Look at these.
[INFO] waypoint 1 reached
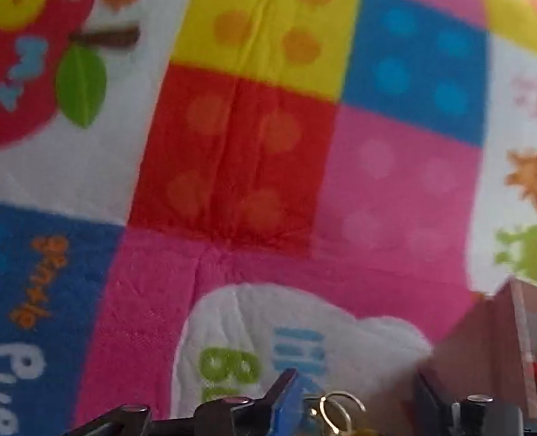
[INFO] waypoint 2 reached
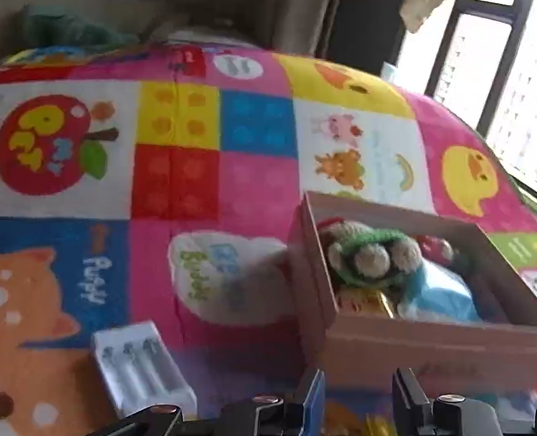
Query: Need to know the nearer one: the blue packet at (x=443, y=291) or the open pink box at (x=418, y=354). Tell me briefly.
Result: The open pink box, I think.
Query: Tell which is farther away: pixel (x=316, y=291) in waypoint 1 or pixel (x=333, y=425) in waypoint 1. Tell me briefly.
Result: pixel (x=316, y=291) in waypoint 1
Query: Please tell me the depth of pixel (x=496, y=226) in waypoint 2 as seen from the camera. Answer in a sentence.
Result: The camera is 63.3 cm from pixel (x=496, y=226) in waypoint 2.
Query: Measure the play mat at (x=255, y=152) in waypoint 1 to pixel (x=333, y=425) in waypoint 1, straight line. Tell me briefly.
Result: About 14.5 cm, straight-line.
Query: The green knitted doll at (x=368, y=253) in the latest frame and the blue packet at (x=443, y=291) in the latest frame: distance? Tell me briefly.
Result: Straight line: 9.5 cm.
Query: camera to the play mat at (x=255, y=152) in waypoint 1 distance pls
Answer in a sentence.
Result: It's roughly 25.1 cm from the lens.
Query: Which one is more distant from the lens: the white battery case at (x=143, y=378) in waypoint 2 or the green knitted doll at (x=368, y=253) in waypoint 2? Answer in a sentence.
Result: The more distant is the green knitted doll.
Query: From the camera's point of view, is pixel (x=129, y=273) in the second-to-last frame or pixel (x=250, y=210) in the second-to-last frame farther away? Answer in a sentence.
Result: Pixel (x=250, y=210) in the second-to-last frame sits farther back.
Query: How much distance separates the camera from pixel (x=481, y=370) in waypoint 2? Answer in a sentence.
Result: The depth is 30.9 cm.
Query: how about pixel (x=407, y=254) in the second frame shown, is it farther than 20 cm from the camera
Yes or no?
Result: yes
